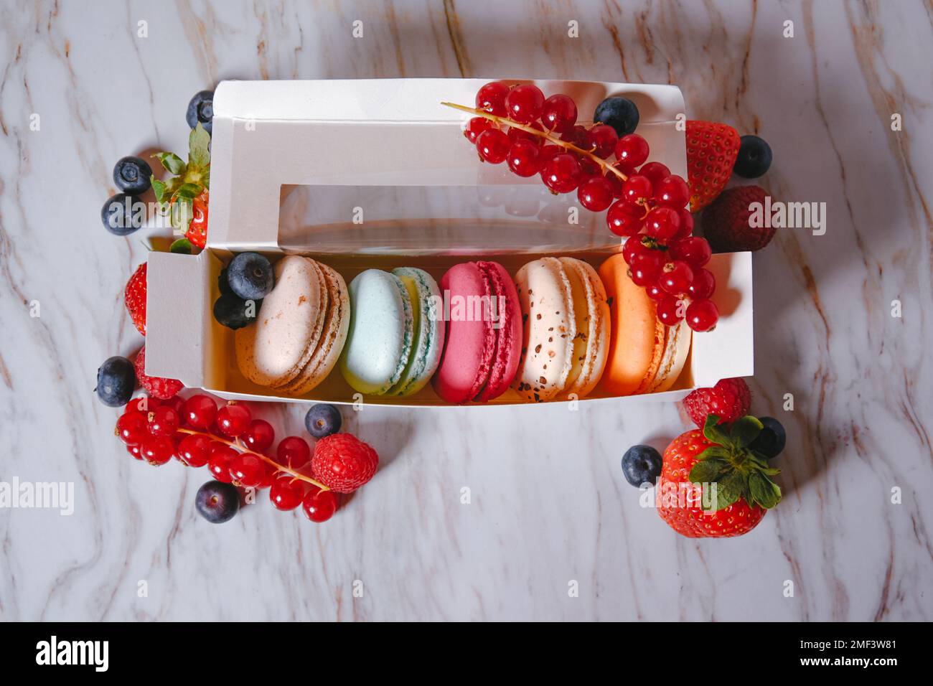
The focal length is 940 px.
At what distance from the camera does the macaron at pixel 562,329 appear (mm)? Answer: 297 mm
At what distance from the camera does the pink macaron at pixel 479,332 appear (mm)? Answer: 298 mm
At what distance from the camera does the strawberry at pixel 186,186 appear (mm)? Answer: 315 mm
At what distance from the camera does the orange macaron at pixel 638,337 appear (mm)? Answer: 300 mm
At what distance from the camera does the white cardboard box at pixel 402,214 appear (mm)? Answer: 308 mm
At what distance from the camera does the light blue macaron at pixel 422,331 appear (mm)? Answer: 303 mm
